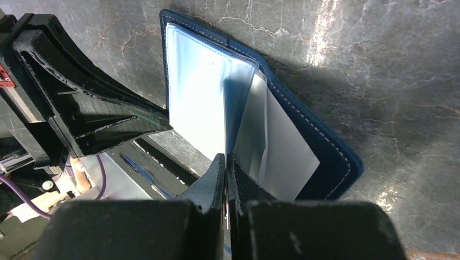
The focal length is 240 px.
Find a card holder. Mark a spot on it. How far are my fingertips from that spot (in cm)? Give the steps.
Where the fingertips would meet: at (227, 157), depth ≈ 14.9 cm
Card holder: at (305, 166), depth ≈ 13.3 cm
Forward = object depth - fingertip depth = 13.3 - 14.9 = -1.6 cm
Right of the fingertips ≈ 4.5 cm
Down from the fingertips ≈ 0.3 cm
Straight-line distance = √(forward² + right² + down²) = √((-1.6)² + 4.5² + 0.3²) = 4.8 cm
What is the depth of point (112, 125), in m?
0.197
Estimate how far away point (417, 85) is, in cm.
8.9
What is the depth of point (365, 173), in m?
0.120
